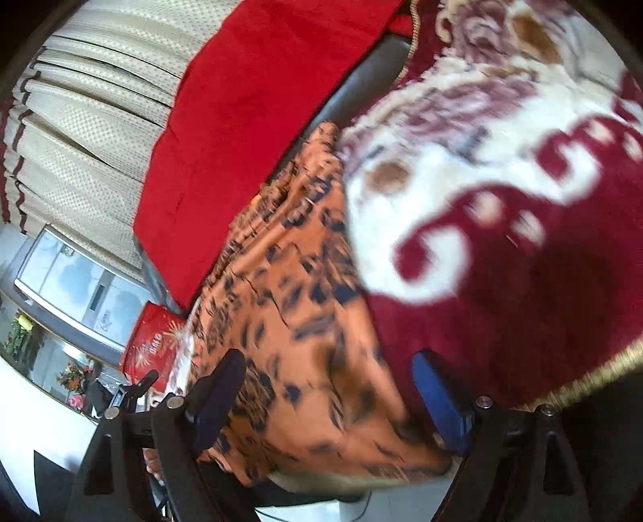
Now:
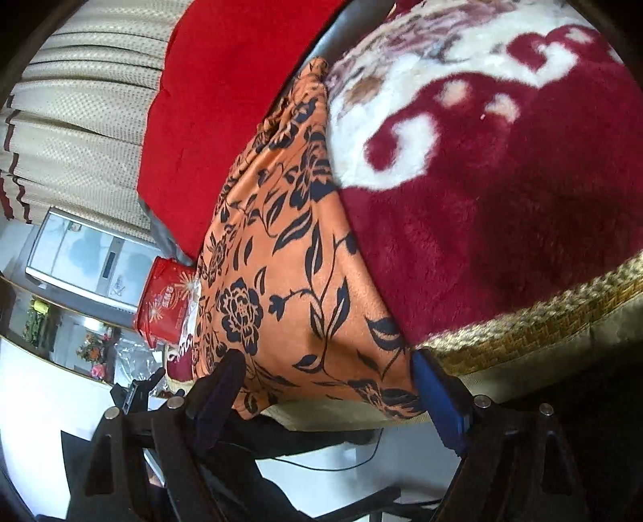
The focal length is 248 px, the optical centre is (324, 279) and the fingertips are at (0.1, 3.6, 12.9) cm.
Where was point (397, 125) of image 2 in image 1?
[427, 235]
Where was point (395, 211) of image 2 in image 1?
[425, 329]
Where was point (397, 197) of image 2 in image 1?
[427, 315]
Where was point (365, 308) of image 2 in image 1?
[389, 412]
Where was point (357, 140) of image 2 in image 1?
[383, 240]
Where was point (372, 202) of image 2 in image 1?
[401, 316]
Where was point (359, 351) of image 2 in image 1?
[378, 443]
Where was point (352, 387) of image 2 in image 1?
[365, 468]
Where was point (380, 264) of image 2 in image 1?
[407, 375]
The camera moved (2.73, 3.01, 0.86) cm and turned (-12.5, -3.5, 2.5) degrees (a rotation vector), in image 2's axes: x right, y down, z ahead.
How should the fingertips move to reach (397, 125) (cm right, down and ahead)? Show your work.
Same point in image 1: (427, 235)
Lens distortion: too large to triangulate
Depth ≈ 11.9 cm
Right of the camera ≈ 4.2 cm
Down from the camera ≈ -9.0 cm
From the fingertips = (right, down, depth) − fingertips = (4.2, -9.0, 11.9) − (0.1, 3.6, 12.9) = (4.1, -12.6, -1.0) cm
Would the fingertips close on that exact spot? no
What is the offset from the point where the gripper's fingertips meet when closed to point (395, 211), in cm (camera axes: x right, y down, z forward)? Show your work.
Same point in image 1: (425, 329)
Lens distortion: too large to triangulate
Depth ≈ 11.9 cm
Right of the camera ≈ 3.6 cm
Down from the camera ≈ -3.5 cm
From the fingertips = (right, down, depth) − fingertips = (3.6, -3.5, 11.9) − (0.1, 3.6, 12.9) = (3.5, -7.1, -1.0) cm
Would the fingertips close on that exact spot? no
